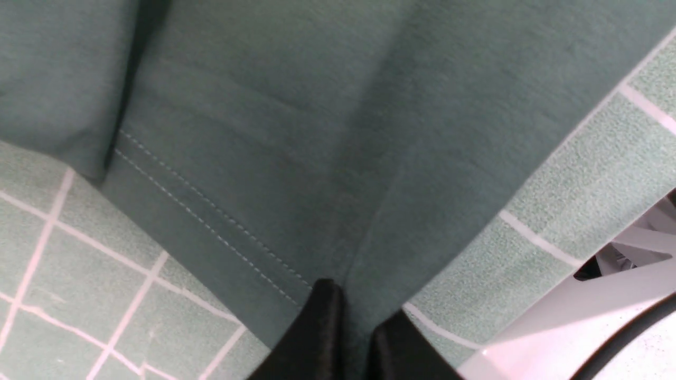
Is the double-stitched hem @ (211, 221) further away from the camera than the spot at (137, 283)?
No

